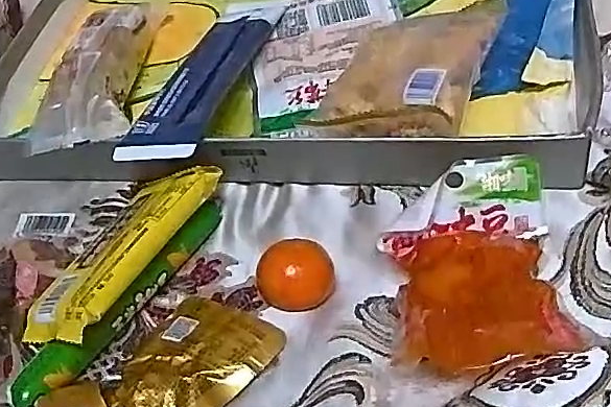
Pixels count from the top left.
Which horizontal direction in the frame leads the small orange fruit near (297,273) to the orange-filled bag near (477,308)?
right
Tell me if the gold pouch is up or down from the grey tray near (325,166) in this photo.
down
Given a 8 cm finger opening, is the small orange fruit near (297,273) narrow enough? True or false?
true
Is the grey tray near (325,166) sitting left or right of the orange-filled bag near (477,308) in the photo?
left
